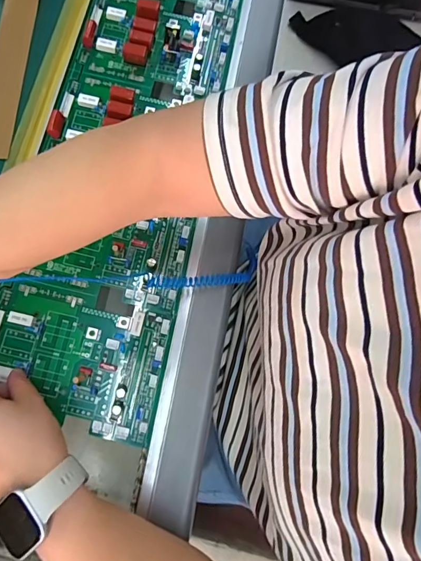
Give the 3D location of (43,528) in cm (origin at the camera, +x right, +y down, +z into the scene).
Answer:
(-10.6, 15.2, 25.6)

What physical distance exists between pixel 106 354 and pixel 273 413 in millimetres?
164

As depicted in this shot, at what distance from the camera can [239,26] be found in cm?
44.6

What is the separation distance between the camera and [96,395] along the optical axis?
370 millimetres

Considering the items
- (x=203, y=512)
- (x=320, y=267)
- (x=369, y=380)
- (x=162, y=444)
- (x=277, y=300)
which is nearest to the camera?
(x=369, y=380)

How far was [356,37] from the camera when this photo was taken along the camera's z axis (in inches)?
28.79

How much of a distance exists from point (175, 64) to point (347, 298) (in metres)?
0.334

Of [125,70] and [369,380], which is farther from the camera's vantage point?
[125,70]

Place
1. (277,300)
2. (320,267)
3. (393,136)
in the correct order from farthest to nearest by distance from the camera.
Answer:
(277,300) → (320,267) → (393,136)

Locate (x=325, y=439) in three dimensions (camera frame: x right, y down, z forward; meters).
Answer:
(0.064, 0.090, 0.255)

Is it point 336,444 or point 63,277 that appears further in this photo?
point 63,277

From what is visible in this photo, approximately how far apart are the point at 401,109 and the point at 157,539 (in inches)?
12.76

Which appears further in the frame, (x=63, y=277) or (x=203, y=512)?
(x=203, y=512)

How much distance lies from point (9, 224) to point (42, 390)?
7.29 inches

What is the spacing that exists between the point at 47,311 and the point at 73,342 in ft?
0.126

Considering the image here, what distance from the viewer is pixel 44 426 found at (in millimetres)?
299

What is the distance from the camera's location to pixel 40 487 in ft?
0.865

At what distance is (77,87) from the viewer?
411 millimetres

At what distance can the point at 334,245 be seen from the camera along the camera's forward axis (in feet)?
0.860

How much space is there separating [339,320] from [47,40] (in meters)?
0.413

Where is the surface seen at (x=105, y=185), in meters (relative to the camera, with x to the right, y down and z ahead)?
(-0.067, -0.060, 0.242)

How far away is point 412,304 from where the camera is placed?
230mm

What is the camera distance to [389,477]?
22.5cm
